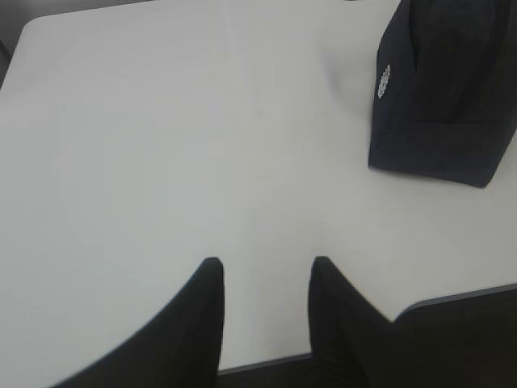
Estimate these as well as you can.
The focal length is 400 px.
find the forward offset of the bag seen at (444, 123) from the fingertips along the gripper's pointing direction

approx. 23.1 centimetres

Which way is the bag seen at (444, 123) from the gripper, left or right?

right

